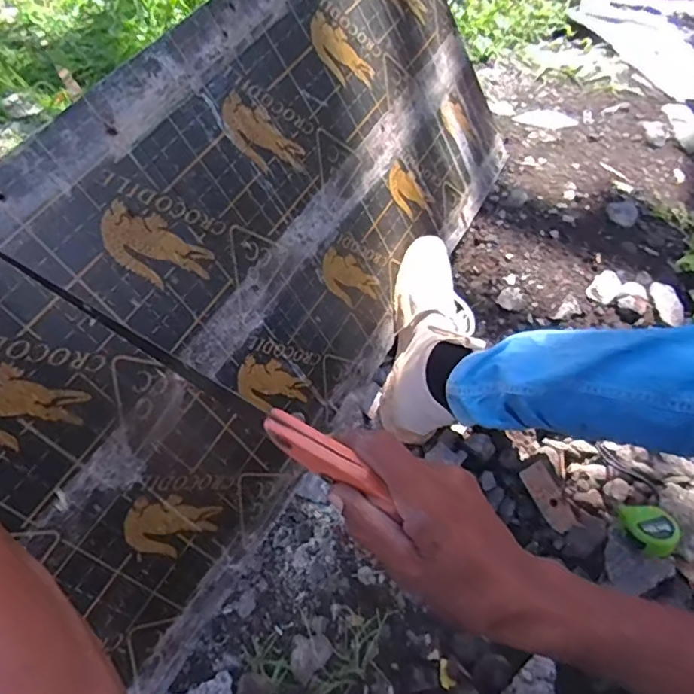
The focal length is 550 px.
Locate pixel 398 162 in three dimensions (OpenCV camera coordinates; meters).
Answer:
(0.069, -0.246, 0.734)

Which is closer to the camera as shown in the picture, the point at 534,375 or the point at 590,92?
the point at 534,375

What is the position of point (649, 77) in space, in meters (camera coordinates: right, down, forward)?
(0.675, -0.601, 1.224)

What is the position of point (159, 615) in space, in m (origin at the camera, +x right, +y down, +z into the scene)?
(-0.184, 0.264, 0.540)

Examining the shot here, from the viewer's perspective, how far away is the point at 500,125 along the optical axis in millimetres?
1081

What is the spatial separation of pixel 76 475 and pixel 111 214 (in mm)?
215

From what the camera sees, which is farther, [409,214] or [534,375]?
[409,214]

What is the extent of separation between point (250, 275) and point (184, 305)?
0.082m

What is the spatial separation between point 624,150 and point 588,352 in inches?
25.35

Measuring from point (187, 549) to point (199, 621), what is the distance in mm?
92

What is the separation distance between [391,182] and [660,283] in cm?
44.4

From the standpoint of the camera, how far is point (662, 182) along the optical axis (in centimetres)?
100.6

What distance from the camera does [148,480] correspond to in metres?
0.504

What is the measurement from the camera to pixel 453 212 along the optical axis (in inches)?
33.22

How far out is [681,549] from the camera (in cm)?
65.2

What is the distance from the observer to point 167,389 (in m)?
0.504

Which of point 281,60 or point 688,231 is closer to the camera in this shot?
point 281,60

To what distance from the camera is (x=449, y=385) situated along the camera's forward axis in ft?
2.200

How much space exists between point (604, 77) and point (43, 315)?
4.227ft

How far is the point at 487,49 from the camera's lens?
4.254 feet

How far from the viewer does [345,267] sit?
67.2 cm

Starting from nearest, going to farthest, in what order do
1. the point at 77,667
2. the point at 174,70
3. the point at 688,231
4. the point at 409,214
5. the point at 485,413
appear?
1. the point at 77,667
2. the point at 174,70
3. the point at 485,413
4. the point at 409,214
5. the point at 688,231

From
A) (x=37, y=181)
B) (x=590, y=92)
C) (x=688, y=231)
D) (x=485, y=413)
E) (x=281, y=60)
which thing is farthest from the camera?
(x=590, y=92)
